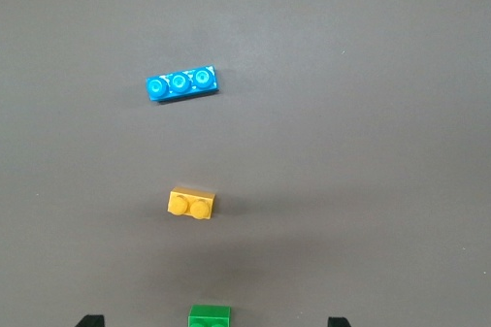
Q1. Is the blue brick at <194, 81> bigger than the yellow block, or the other way around?
A1. The blue brick

Q2. Let's figure out how wide the blue brick at <194, 81> is.
A2. About 3.2cm

Q3. From the camera, how far is the blue brick at <194, 81>?
A3. About 50.7cm

Q4. Checking: how far is the blue brick at <194, 81> from the yellow block at <187, 202>?
A4. About 16.9cm

